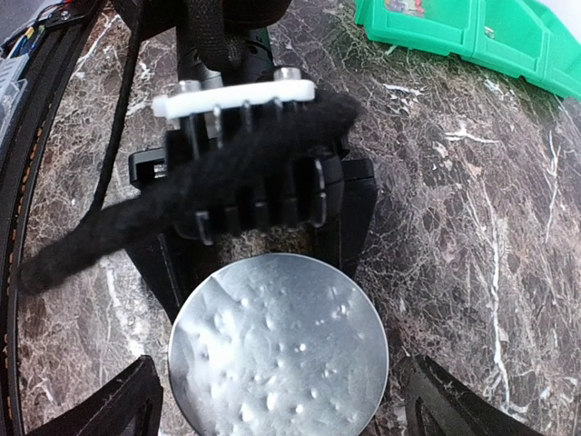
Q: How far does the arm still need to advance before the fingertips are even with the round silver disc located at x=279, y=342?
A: 14 mm
